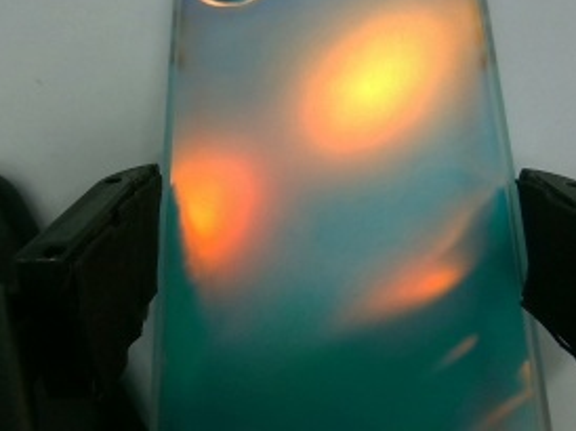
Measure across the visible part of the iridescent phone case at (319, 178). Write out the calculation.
Actual size ≈ 7.0 cm
Edges: (169, 178), (511, 178)
Apparent size = 511 - 169 = 342 px
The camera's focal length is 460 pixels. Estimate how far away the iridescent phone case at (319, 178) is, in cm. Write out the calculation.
Depth = focal length * actual size / apparent size = 460 * 7.0 / 342 = 9.4 cm
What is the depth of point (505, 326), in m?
0.086
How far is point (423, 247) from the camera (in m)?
0.090
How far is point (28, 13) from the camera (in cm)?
12.3
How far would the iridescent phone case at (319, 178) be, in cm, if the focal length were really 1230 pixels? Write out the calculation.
Depth = focal length * actual size / apparent size = 1230 * 7.0 / 342 = 25.2 cm
